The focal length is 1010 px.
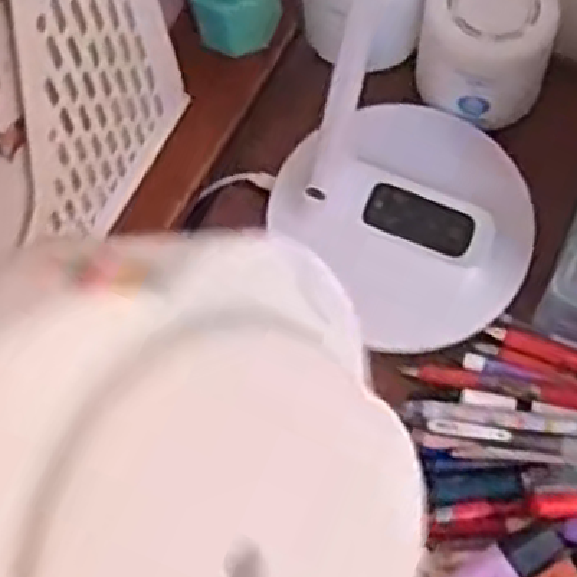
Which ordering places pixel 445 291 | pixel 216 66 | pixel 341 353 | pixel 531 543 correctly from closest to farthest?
pixel 341 353
pixel 531 543
pixel 445 291
pixel 216 66

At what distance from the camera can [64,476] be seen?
0.193 meters

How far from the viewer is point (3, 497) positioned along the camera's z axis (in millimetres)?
186

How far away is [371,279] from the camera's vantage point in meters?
0.623

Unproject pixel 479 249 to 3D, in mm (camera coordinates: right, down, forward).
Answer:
(119, -24, 621)

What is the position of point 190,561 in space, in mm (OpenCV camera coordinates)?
(-20, 57, 218)

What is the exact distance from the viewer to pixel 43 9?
0.474 metres

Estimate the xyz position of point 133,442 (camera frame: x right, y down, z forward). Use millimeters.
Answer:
(-30, 30, 202)

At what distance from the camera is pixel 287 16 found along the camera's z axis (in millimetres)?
700

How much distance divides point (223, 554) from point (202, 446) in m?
0.027

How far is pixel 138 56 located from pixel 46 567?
17.45 inches

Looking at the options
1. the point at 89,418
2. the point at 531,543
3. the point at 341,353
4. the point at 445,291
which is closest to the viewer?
the point at 89,418

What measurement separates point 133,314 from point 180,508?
0.137ft

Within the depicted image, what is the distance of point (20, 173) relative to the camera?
0.527 metres

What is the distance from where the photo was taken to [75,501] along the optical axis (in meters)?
0.195

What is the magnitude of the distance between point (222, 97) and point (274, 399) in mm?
499

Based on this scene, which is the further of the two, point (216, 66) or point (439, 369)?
point (216, 66)

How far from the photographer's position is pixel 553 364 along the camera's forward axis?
1.977ft

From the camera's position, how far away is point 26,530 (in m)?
0.189

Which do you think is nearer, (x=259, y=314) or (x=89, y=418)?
(x=89, y=418)

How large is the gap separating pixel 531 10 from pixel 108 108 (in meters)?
0.267

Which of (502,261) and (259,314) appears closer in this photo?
(259,314)
